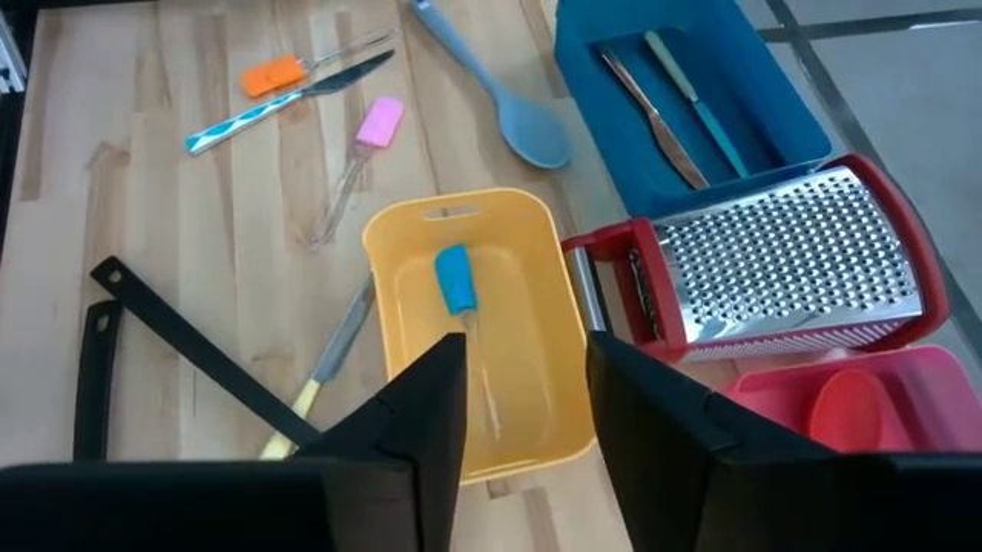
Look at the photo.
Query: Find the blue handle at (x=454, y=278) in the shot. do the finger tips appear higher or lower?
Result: lower
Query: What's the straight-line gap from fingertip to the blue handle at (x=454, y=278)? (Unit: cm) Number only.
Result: 31.5
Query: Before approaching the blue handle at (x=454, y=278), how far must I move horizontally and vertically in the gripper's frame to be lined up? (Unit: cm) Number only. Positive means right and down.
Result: [-3.9, 9.7]
